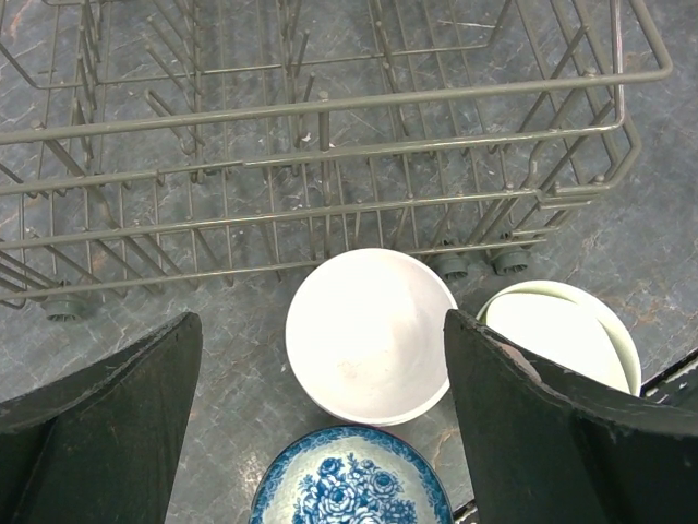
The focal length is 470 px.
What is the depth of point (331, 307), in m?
0.322
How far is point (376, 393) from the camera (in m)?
0.309
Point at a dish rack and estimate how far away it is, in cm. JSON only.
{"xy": [253, 135], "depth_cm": 47.6}
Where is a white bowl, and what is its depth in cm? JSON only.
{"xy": [372, 302], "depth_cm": 33.5}
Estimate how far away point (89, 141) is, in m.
0.475
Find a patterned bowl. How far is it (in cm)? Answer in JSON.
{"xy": [349, 477], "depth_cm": 31.6}
